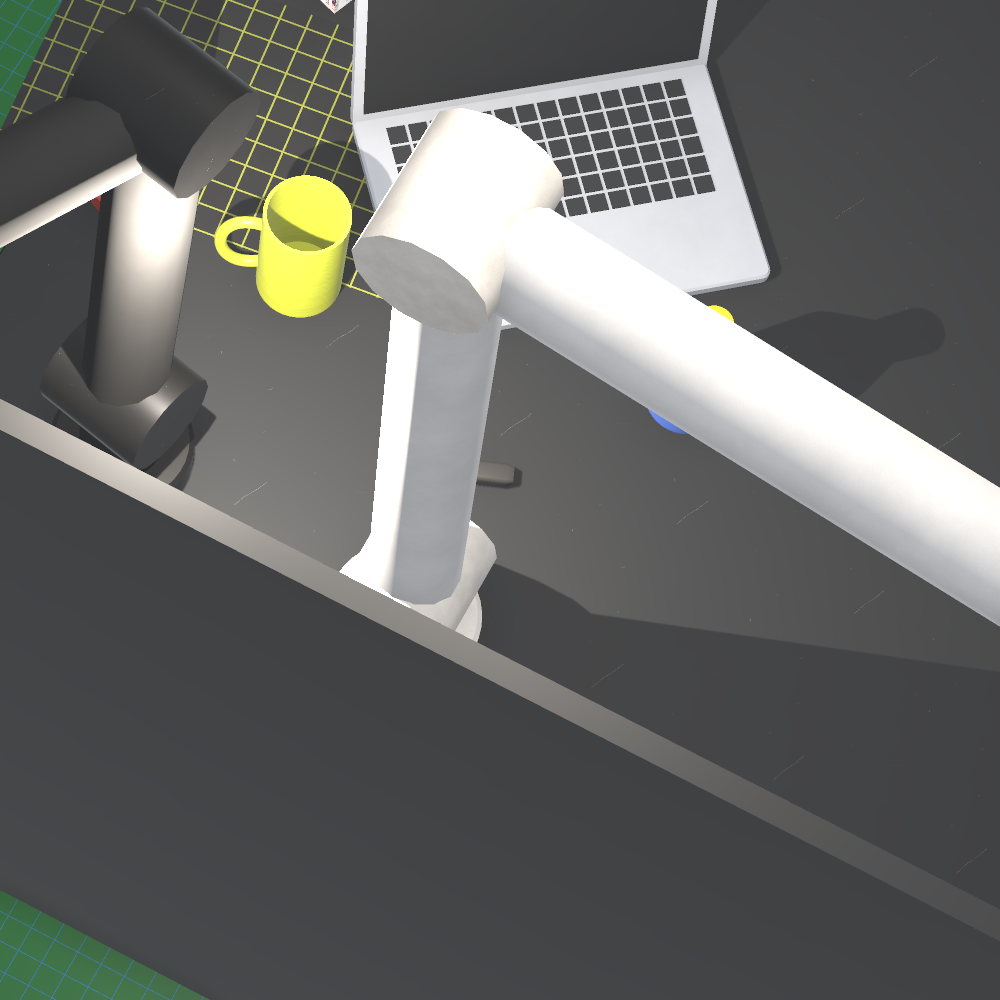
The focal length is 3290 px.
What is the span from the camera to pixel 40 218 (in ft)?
7.099

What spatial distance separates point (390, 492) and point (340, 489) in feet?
1.137

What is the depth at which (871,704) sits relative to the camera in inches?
104.44

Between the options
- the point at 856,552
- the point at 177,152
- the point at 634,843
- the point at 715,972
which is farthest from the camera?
the point at 856,552

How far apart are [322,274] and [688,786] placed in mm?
655

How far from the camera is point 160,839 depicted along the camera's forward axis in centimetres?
288.4

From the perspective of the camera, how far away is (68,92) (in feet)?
7.081

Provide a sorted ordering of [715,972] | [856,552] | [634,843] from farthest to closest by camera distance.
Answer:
[856,552] > [715,972] > [634,843]

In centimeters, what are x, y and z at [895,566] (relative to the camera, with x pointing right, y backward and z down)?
(32.5, -270.3, 5.5)

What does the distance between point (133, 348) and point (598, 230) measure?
1.707ft

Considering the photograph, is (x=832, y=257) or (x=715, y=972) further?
(x=832, y=257)

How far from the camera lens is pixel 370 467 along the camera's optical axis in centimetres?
268.1

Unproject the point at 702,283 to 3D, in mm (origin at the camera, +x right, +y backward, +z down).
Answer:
(171, -2769, -182)

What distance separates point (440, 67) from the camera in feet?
9.056

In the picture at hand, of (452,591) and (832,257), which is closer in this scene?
(452,591)

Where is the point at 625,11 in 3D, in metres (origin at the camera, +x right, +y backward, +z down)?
(0.106, -2.766, -0.411)

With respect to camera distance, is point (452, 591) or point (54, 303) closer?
point (452, 591)

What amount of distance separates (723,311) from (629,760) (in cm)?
52.9

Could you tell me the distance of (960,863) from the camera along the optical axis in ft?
8.561

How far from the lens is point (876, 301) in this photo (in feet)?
9.173

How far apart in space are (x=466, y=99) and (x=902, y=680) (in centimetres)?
61.9

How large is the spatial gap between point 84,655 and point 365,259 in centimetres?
65.4

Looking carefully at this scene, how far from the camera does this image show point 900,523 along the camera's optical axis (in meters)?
1.997
